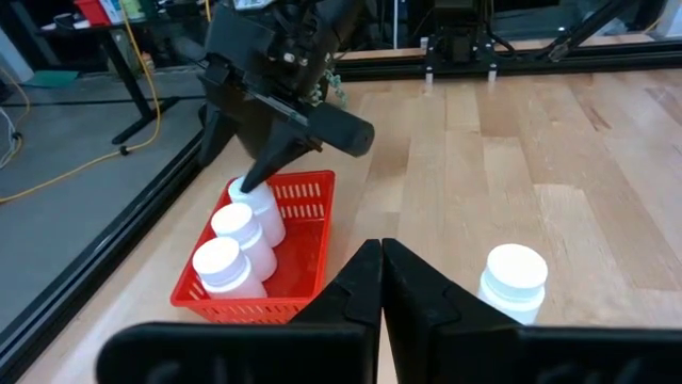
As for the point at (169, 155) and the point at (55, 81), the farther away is the point at (55, 81).
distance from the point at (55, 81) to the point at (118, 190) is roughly 9 ft
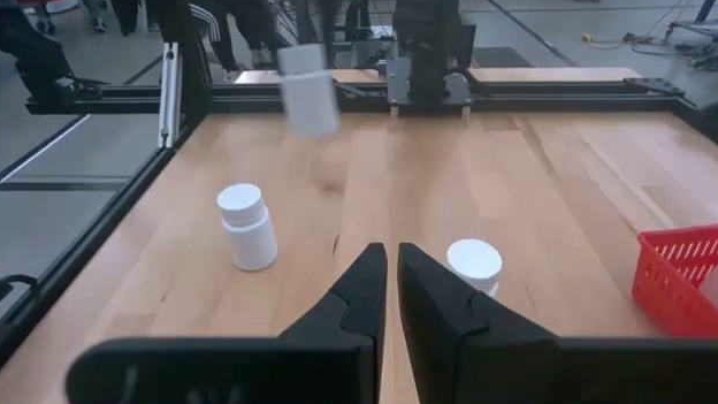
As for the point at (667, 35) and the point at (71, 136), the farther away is the point at (667, 35).
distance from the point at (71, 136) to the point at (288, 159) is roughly 8 ft
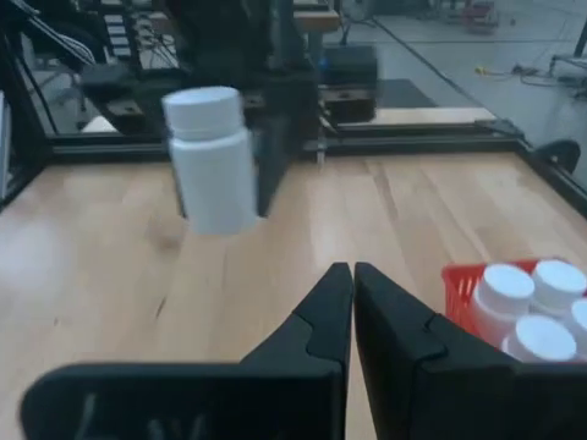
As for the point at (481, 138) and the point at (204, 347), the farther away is the point at (481, 138).
